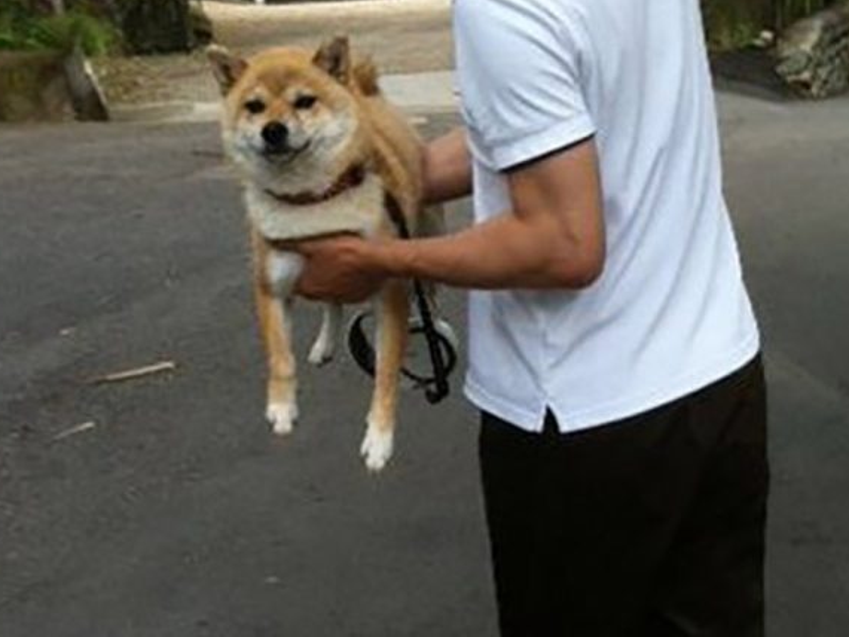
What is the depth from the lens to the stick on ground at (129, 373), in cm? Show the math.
Opposite edges: (94, 383), (176, 364)
True size parallel to the image plane ~ 33.5 cm
Apparent size = sqrt((176 - 94)**2 + (383 - 364)**2) = 84 px
Focal length ~ 1660 px
Distance = focal length * true size / apparent size = 1660 * 33.5 / 84 = 662.0 cm
